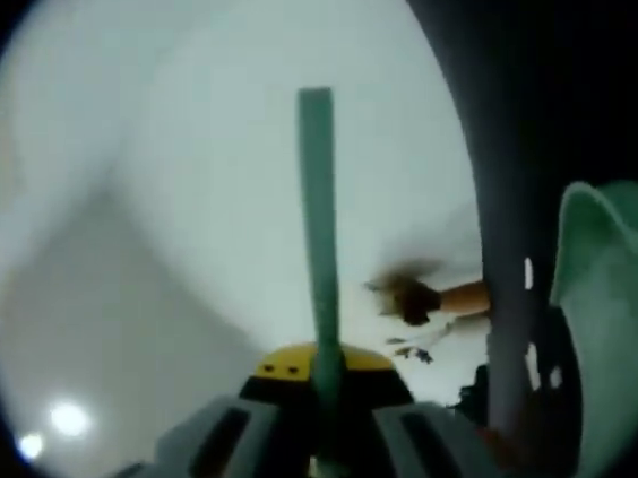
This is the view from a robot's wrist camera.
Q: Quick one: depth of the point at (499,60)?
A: 0.096 metres
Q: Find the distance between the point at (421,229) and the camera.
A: 0.595 metres
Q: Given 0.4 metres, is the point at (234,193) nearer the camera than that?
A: No
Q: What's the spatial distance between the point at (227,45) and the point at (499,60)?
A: 0.581 metres
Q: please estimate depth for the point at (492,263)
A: 0.404 metres
